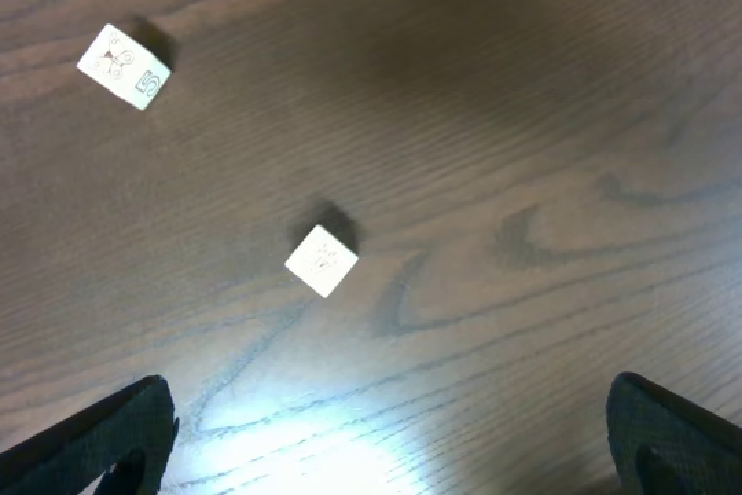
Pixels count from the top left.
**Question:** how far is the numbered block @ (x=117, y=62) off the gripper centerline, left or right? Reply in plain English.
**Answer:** Probably 0.149 meters to the left.

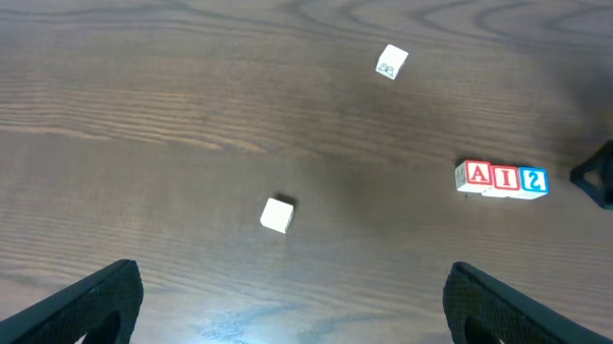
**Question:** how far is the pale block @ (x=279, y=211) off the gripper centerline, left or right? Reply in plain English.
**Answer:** Probably 0.012 meters to the left.

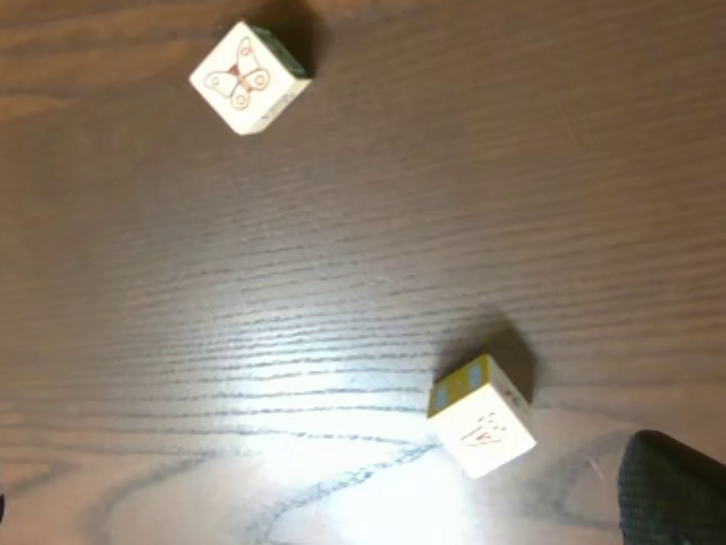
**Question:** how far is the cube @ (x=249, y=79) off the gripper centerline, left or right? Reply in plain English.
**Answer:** Probably 0.019 meters to the left.

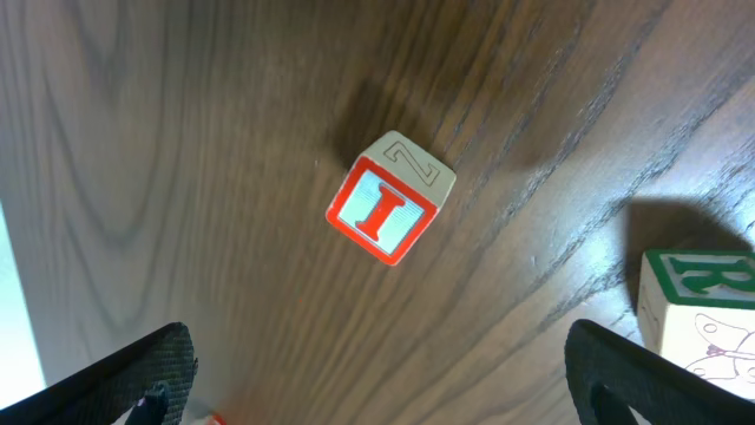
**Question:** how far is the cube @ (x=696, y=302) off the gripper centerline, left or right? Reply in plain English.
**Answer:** Probably 0.086 meters to the right.

